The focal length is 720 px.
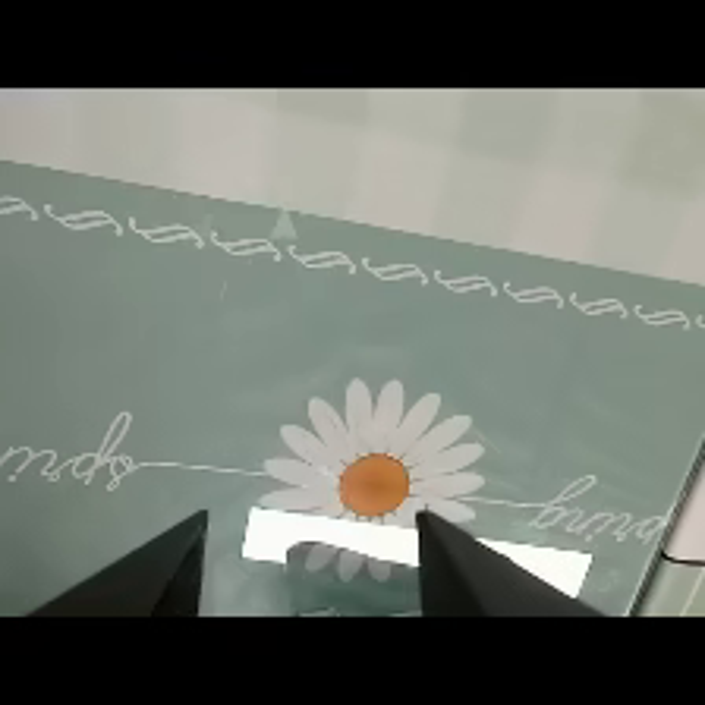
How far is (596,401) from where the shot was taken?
382 mm

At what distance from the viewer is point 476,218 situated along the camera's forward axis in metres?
0.337

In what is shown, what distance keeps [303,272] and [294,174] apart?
1.74 inches

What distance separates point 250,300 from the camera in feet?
1.114

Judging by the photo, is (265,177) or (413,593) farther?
(413,593)

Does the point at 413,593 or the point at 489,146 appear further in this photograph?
the point at 413,593

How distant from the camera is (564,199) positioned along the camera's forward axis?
1.110 ft

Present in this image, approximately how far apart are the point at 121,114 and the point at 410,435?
0.674 ft

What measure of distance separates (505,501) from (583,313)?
11.1cm

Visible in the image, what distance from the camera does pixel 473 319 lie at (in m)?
0.357

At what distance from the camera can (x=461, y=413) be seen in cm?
37.5

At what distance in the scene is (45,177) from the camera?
1.004ft

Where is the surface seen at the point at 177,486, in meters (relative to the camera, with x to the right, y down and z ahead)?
(-0.066, 0.048, 0.372)

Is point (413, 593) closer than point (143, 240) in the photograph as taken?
No

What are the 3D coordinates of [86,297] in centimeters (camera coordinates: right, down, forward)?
(-10.0, -4.3, 32.8)

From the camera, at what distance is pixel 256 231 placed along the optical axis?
12.88 inches

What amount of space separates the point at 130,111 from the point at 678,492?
0.351m

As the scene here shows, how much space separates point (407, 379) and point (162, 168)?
154mm

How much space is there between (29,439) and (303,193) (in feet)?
0.576

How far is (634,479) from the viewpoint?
0.404 m

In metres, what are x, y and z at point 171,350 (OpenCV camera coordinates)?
(-0.064, -0.020, 0.344)
